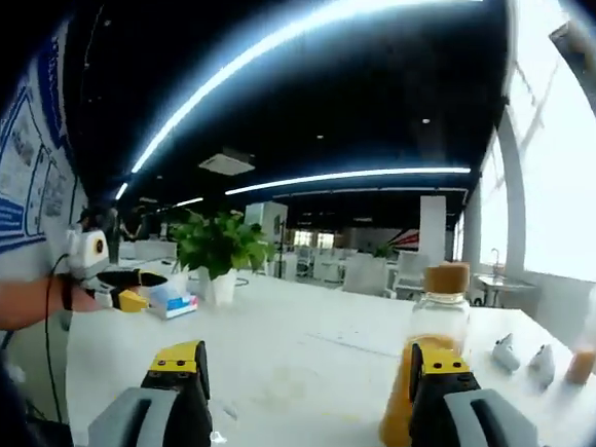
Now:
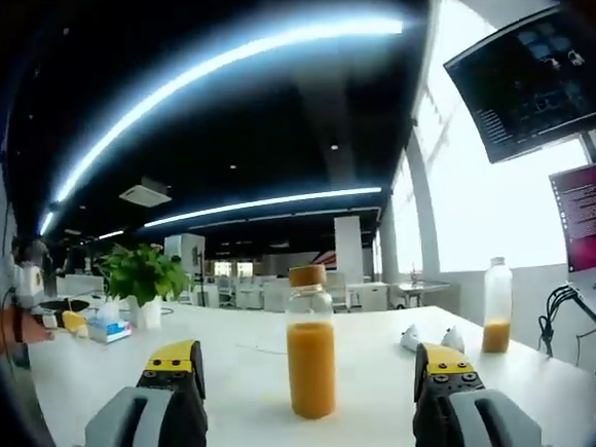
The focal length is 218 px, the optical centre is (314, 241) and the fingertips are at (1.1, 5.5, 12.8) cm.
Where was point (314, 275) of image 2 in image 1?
[457, 283]
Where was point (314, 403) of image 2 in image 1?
[406, 431]
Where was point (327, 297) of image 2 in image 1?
[466, 310]
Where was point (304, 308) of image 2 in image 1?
[439, 320]
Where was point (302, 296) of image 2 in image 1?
[438, 306]
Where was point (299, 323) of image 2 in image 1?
[429, 334]
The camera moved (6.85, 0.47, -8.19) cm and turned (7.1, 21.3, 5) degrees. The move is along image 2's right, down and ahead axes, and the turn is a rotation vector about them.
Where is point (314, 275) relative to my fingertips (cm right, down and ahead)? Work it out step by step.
Match in image 1: (457, 283)
Lens distortion: too large to triangulate
Depth by eye ≈ 27.7 cm
Right of the camera = (x − centre x) × depth ÷ focal length = (314 − 314) × 27.7 ÷ 218 = 0.0 cm
Down from the camera = (y − centre y) × depth ÷ focal length = (275 − 241) × 27.7 ÷ 218 = 4.3 cm
From the fingertips = (right, down, depth) − fingertips = (0.0, 4.3, 27.7) − (1.1, 5.5, 12.8) = (-1.1, -1.2, 14.9) cm
If I closed now, would that point be between the fingertips? no
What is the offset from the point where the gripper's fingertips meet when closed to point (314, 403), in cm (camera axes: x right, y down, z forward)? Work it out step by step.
Match in image 1: (406, 431)
Lens distortion: too large to triangulate
Depth by eye ≈ 24.3 cm
Right of the camera ≈ 0.1 cm
Down from the camera ≈ 22.6 cm
From the fingertips = (right, down, depth) − fingertips = (0.1, 22.6, 24.3) − (1.1, 5.5, 12.8) = (-1.0, 17.1, 11.5) cm
If I closed now, would that point be between the fingertips? no
